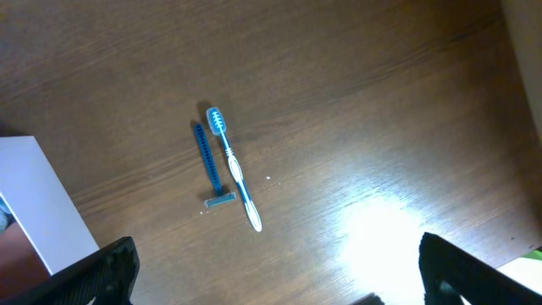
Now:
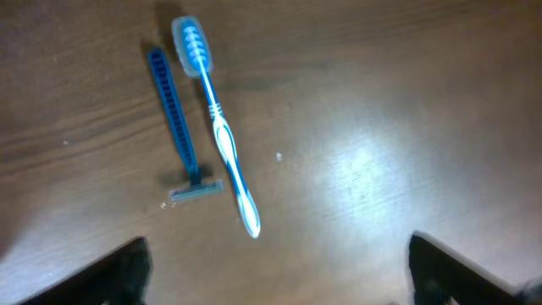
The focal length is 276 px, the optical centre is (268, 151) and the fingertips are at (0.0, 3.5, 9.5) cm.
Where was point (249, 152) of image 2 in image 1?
[249, 177]
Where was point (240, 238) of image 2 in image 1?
[249, 234]
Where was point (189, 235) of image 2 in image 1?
[217, 233]
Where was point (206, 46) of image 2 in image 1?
[222, 119]
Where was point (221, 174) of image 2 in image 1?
[234, 189]
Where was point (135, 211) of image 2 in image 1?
[185, 217]
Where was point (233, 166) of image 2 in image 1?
[241, 184]
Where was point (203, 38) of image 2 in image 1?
[221, 116]
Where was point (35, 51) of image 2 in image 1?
[141, 130]
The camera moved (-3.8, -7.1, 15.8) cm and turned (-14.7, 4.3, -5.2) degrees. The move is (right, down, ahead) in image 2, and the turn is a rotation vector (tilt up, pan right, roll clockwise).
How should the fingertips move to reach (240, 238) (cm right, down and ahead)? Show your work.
In image 1: (249, 234)
Lens distortion: small
With the camera's turn undone = (249, 234) rotated by (14.7, -4.3, 5.2) degrees = (225, 158)
Disparity in y = 158 - 238 = -80 px
Pixels from centre = 158 - 151 = 7 px
Depth = (focal length * move down - pixels from centre * move ahead) / disparity = (276 * (-7.1) - 7 * 15.8) / (-80) = (-1959.6 - 110.6) / (-80) = -2070.2 / (-80) = 25.9 cm
Right of the camera = (x - centre x) * depth / focal length = (240 - 268) * 25.9 / 276 = -2.6 cm
Down from the camera = (y - centre y) * depth / focal length = (238 - 151) * 25.9 / 276 = 8.2 cm
From the fingertips = (right, down, depth) - fingertips = (-2.6, 8.2, 25.9) - (0.0, 3.5, 9.5) = (-2.6, 4.7, 16.4) cm
Between the fingers? no
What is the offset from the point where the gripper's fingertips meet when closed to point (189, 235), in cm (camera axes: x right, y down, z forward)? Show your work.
In image 1: (217, 233)
Lens distortion: small
With the camera's turn undone = (217, 233) rotated by (14.7, -4.3, 5.2) degrees = (194, 155)
Disparity in y = 155 - 235 = -80 px
Pixels from centre = 155 - 151 = 4 px
Depth = (focal length * move down - pixels from centre * move ahead) / disparity = (276 * (-7.1) - 4 * 15.8) / (-80) = (-1959.6 - 63.2) / (-80) = -2022.8 / (-80) = 25.3 cm
Right of the camera = (x - centre x) * depth / focal length = (189 - 268) * 25.3 / 276 = -7.2 cm
Down from the camera = (y - centre y) * depth / focal length = (235 - 151) * 25.3 / 276 = 7.7 cm
From the fingertips = (right, down, depth) - fingertips = (-7.2, 7.7, 25.3) - (0.0, 3.5, 9.5) = (-7.2, 4.2, 15.8) cm
Between the fingers? no
